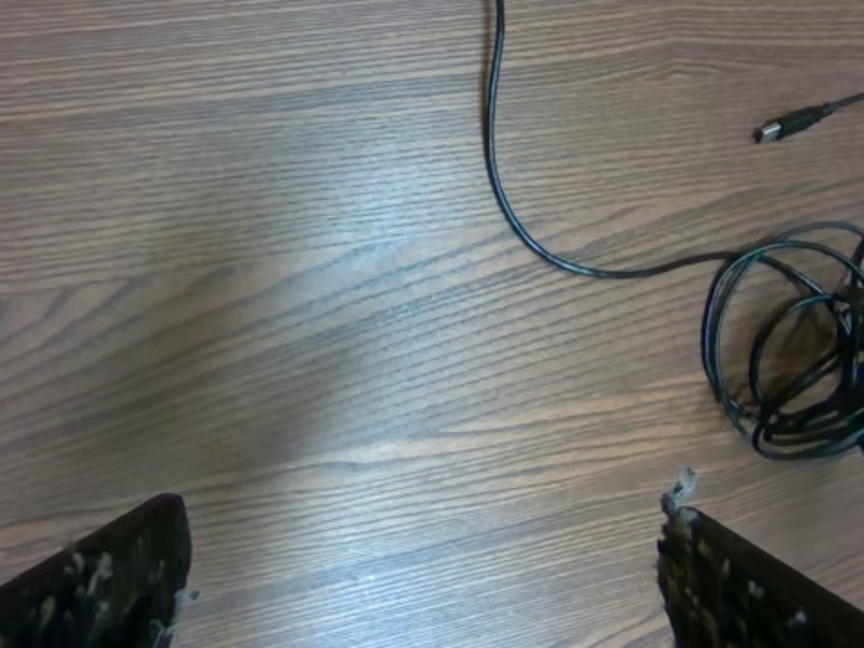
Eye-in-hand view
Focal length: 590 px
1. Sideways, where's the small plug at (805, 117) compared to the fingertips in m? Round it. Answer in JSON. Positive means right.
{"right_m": 0.26}
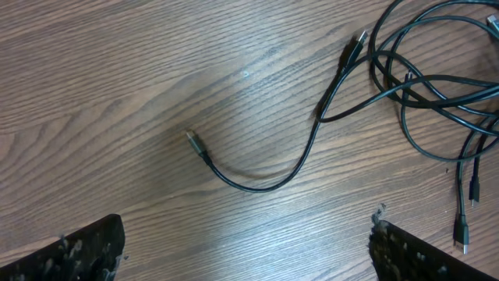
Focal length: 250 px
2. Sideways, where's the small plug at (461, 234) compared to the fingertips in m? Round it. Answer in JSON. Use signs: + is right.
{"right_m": 0.28}
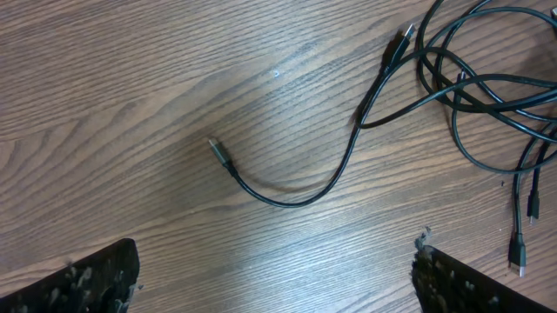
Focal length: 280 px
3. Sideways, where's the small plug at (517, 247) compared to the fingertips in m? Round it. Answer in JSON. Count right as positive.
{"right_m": 0.28}
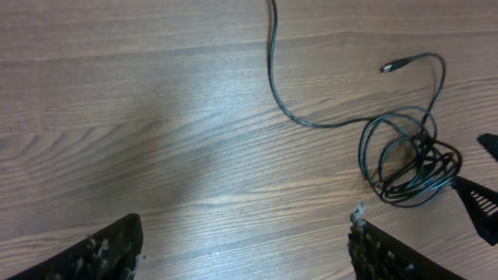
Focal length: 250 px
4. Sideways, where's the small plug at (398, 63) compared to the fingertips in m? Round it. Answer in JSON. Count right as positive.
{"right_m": 0.25}
